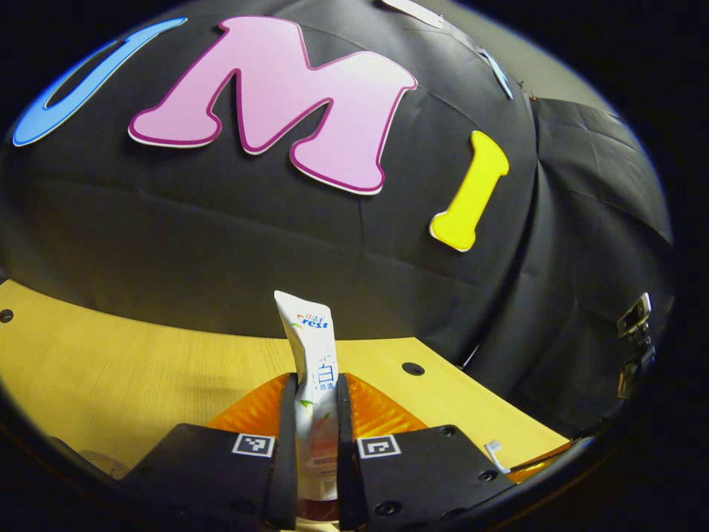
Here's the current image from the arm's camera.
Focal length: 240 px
Can you tell how far the spot at (123,250) is from the camera? Use a full sentence.
=> Measured from the camera, the spot at (123,250) is 21.1 cm away.
Can you tell how far the spot at (359,197) is from the camera? Use a full sentence.
=> Measured from the camera, the spot at (359,197) is 33.7 cm away.
Can you tell how far the spot at (149,321) is from the camera? Use a full sentence.
=> Measured from the camera, the spot at (149,321) is 27.4 cm away.
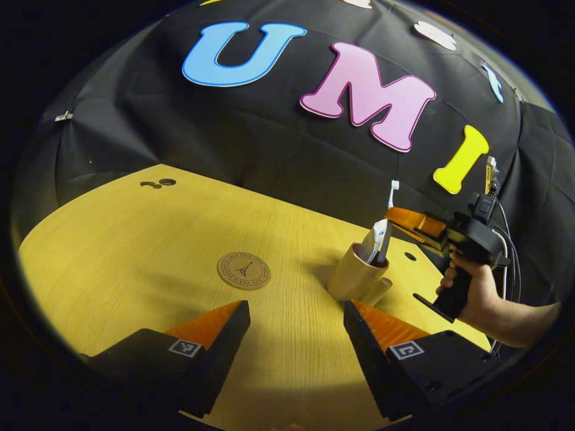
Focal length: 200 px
Can you tell how far the spot at (421,165) is from the camera? Use a full sentence.
=> Measured from the camera, the spot at (421,165) is 48.6 cm away.
Can you tell how far the spot at (349,151) is from the camera? Use a full sentence.
=> Measured from the camera, the spot at (349,151) is 50.3 cm away.
Can you tell how far the spot at (257,185) is from the camera? Use a full sentence.
=> Measured from the camera, the spot at (257,185) is 59.9 cm away.
